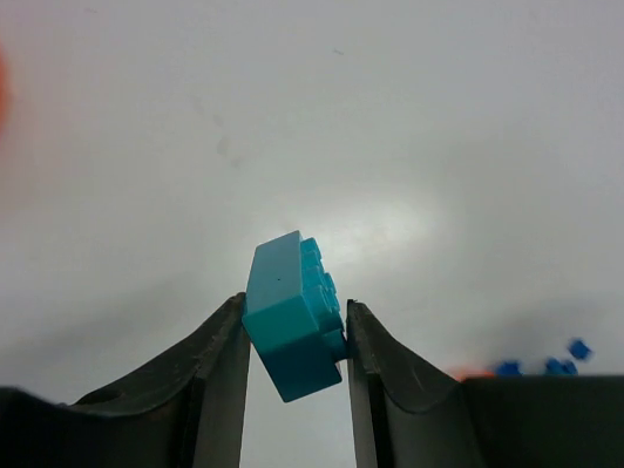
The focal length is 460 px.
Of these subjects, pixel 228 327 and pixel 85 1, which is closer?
pixel 228 327

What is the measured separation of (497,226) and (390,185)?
0.120 metres

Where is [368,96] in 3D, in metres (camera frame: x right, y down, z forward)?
(0.052, -0.125, 0.425)

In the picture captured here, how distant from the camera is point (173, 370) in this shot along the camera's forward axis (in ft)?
0.290

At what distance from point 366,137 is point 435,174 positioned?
7.6 centimetres

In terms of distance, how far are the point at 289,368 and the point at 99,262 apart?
0.856ft

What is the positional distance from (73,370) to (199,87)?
0.791 feet

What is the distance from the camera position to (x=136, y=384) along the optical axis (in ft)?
0.264

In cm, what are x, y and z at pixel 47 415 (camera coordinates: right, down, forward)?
(-2.4, 1.7, 4.1)

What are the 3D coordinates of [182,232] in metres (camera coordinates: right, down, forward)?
(-0.103, -0.001, 0.367)

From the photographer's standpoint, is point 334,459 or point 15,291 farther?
point 334,459

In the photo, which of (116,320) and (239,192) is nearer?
(116,320)

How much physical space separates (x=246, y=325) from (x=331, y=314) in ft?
0.083

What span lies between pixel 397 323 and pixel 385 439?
351 millimetres

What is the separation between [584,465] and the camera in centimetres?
2.9

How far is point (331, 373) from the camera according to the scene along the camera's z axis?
141 mm

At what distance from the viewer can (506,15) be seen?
479 millimetres

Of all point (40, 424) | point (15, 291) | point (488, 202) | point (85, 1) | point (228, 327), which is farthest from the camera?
point (488, 202)

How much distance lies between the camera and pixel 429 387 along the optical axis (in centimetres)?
7.6

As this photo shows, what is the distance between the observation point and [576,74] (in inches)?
19.56

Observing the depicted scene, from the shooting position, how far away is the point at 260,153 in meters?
0.392

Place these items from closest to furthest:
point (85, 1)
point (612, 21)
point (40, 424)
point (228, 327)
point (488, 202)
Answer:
point (40, 424) < point (228, 327) < point (85, 1) < point (488, 202) < point (612, 21)

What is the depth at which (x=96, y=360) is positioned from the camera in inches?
13.38
